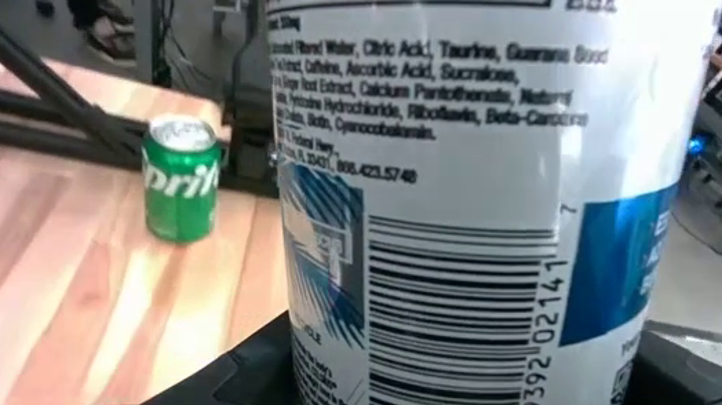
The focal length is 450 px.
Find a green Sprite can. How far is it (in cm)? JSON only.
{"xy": [182, 150], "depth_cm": 39.7}
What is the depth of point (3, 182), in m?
0.444
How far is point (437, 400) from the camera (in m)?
0.062
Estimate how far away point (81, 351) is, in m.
0.361
